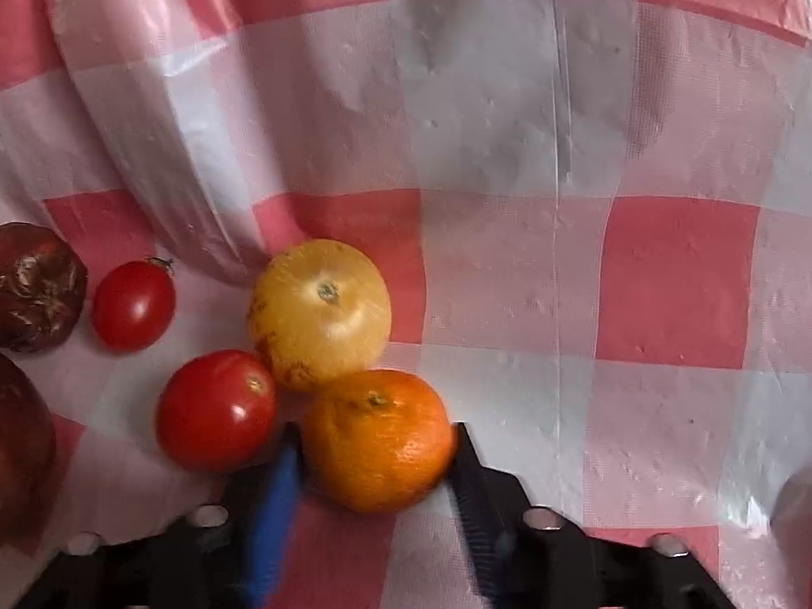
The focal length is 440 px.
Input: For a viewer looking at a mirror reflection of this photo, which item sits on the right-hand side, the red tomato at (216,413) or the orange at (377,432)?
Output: the red tomato
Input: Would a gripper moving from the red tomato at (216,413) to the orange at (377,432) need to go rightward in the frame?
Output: yes
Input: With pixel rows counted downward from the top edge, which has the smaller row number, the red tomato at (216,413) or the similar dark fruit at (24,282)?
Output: the similar dark fruit
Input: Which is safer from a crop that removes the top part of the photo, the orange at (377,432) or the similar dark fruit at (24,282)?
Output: the orange
